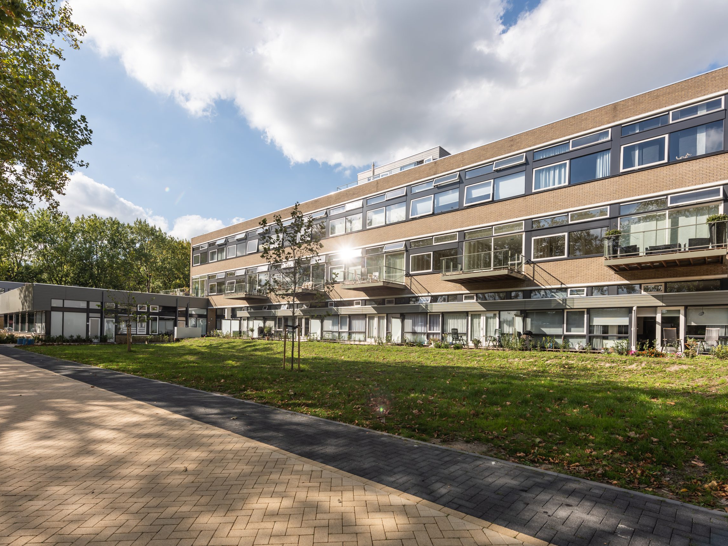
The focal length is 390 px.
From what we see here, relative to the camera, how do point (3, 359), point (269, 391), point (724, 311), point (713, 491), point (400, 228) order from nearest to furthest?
point (713, 491), point (269, 391), point (724, 311), point (3, 359), point (400, 228)

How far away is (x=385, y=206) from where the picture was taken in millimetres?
28584

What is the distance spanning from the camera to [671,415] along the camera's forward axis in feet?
23.3

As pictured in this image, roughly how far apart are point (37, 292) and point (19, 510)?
118 feet

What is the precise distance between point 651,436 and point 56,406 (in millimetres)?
11850

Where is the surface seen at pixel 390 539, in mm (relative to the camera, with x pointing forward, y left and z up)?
(3593, -236, -2444)

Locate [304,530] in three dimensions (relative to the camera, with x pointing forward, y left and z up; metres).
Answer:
(3.69, 0.57, -2.44)

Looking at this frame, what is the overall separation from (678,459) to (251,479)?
18.9 feet

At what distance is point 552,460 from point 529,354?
481 inches

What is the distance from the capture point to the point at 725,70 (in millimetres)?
15774

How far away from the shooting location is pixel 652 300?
16.9 metres

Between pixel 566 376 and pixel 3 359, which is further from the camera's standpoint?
pixel 3 359

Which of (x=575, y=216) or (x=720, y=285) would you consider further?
(x=575, y=216)

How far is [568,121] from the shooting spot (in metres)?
20.0

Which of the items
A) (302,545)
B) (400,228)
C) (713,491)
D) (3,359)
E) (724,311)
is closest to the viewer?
(302,545)

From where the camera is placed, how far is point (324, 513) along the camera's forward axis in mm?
4024

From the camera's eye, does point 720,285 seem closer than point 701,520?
No

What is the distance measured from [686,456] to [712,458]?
0.90ft

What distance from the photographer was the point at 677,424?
263 inches

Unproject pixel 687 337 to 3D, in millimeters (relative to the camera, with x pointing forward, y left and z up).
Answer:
(15992, -13007, -2605)

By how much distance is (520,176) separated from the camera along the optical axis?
21.7m

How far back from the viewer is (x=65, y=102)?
14863mm

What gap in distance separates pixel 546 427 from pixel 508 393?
96.0 inches
